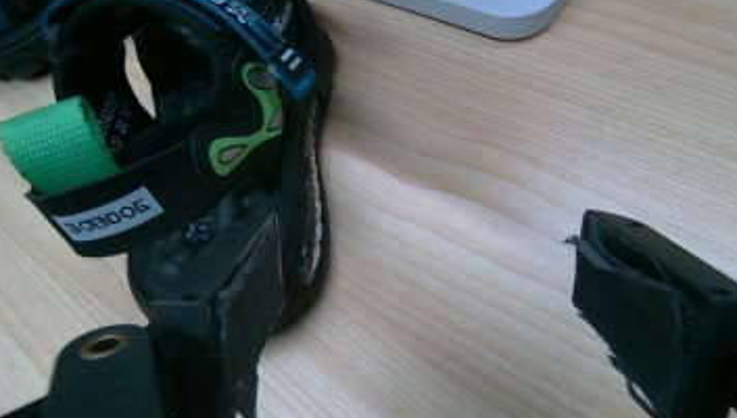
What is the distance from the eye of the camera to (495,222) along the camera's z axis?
0.17 metres

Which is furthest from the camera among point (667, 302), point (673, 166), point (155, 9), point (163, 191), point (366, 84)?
point (366, 84)

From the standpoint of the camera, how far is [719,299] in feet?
0.20

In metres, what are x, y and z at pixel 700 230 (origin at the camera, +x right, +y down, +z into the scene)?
(0.116, 0.008, 0.152)

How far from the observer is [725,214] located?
6.02 inches

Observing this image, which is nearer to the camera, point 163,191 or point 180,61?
point 163,191

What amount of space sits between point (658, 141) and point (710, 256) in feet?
0.16

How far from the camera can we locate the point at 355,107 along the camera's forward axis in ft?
0.68

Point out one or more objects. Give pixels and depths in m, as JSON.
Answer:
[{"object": "sandal", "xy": [199, 145], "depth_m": 0.123}]

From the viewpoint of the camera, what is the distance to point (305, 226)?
16.2cm

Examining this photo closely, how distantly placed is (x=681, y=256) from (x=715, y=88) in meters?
0.14

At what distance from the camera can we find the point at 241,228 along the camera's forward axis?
0.303ft

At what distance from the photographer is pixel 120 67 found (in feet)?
0.54

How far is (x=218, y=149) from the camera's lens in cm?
12.9

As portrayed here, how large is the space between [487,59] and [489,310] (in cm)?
11.4

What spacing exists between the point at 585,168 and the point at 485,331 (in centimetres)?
7.5

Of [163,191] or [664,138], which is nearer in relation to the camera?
[163,191]

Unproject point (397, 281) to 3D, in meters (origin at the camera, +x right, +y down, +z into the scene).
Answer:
(0.011, 0.027, 0.169)
